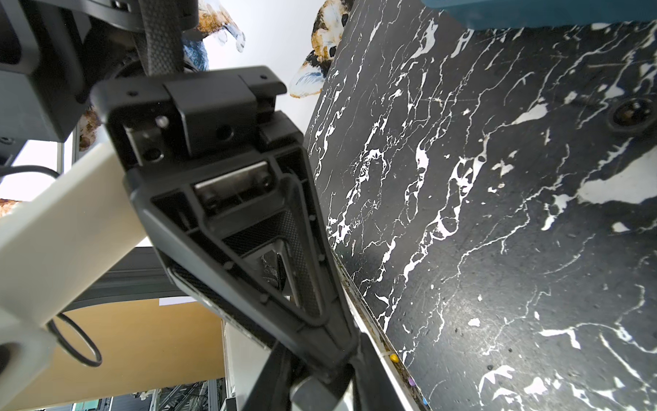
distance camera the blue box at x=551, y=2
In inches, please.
6.3
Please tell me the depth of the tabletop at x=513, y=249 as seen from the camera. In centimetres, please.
19.5
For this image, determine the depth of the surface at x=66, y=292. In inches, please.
3.8
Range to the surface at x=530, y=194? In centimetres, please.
19.3
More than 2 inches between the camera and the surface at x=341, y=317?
Yes.
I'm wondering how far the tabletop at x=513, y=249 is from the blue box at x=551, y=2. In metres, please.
0.157
